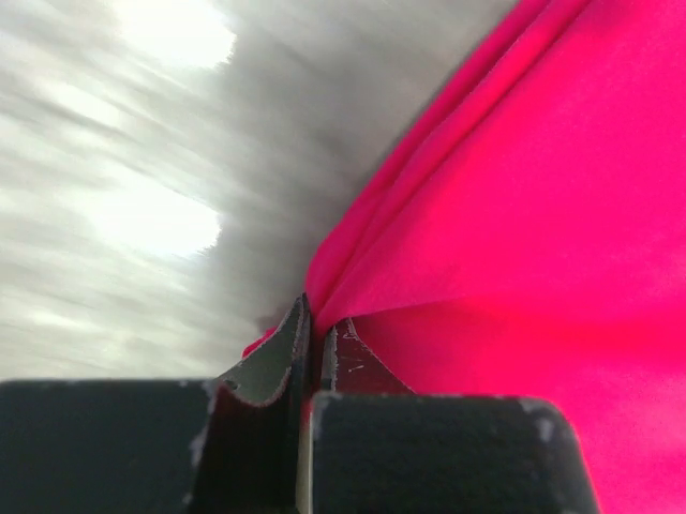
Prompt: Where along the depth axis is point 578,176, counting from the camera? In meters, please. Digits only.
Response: 0.138

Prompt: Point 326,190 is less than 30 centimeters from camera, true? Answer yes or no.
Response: Yes

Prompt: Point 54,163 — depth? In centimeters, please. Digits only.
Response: 13.1

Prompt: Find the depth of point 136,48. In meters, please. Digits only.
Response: 0.122

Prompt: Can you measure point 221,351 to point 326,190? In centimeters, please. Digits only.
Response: 7.7

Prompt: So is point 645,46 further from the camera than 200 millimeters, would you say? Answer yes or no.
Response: No

